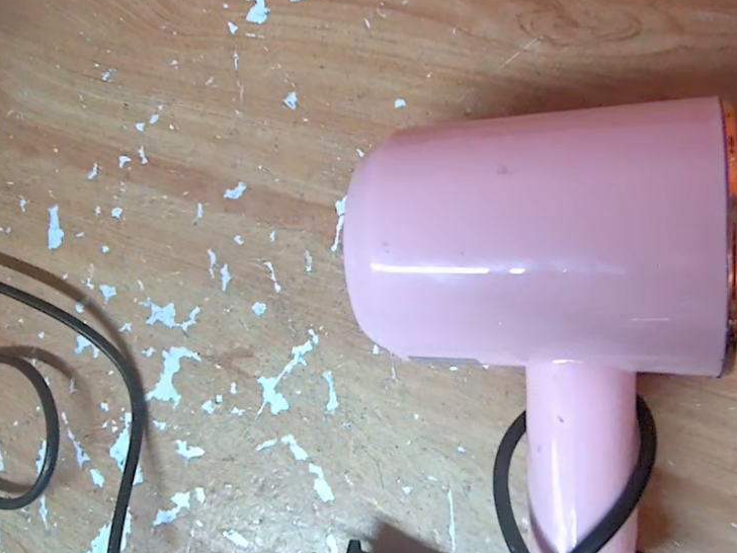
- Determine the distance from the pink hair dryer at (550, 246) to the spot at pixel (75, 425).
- 9.8 in
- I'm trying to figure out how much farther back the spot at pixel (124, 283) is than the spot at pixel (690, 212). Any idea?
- 6.4 in
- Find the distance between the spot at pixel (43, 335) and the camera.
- 13.5 in
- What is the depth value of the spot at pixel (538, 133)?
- 7.5 in
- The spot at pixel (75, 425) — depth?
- 13.0 in
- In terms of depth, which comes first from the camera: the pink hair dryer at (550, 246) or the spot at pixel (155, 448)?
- The pink hair dryer at (550, 246)
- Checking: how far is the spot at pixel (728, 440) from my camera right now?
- 8.6 in
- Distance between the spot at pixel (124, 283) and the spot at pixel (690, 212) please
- 10.0 in
